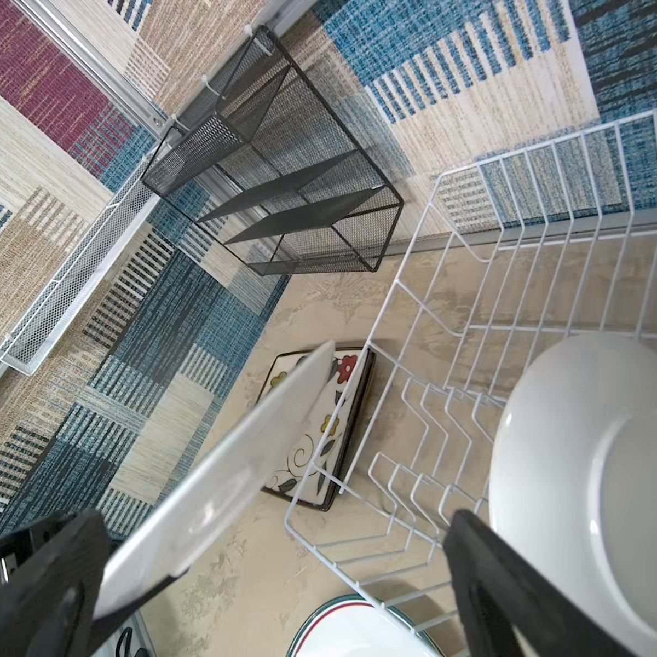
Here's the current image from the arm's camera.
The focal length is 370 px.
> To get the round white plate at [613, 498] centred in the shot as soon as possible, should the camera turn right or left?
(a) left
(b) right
b
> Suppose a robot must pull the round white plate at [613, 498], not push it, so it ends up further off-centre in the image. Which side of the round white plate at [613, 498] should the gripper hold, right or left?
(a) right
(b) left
a
